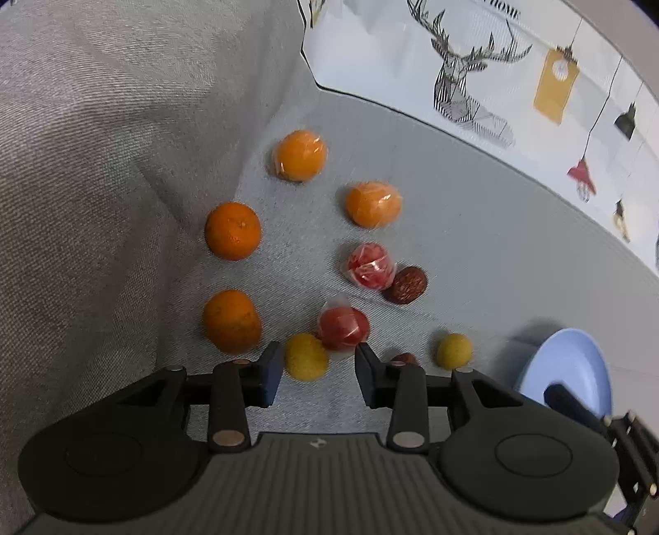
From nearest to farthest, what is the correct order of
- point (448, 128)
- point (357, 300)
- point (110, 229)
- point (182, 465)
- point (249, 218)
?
point (182, 465) → point (110, 229) → point (249, 218) → point (357, 300) → point (448, 128)

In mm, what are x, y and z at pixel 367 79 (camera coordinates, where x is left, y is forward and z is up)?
(-51, 288, 217)

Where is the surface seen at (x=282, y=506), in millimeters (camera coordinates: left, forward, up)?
(7, 42, -40)

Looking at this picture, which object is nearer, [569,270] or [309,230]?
[309,230]

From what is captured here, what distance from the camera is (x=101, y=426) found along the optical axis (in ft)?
0.172

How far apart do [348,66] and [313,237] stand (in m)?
0.221

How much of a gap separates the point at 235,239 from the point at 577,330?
310mm

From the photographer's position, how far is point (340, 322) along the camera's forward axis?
0.178 meters

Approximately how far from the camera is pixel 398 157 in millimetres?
262

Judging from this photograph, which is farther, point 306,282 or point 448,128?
point 448,128

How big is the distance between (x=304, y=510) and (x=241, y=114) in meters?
0.206

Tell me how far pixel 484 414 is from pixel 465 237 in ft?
0.705

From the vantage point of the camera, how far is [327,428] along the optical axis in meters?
0.177

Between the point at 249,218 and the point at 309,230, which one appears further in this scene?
the point at 309,230

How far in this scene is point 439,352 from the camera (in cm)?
20.2

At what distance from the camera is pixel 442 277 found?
23.0cm

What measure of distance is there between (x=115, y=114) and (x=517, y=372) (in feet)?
1.027

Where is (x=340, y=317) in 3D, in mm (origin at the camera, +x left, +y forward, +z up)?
(-11, 179, -25)

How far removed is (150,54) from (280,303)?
163 millimetres

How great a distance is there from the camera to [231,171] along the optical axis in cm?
19.7

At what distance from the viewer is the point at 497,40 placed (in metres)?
0.265

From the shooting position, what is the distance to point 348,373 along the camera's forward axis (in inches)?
7.57

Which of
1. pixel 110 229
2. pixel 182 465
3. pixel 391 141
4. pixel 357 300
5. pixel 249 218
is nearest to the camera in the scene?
pixel 182 465
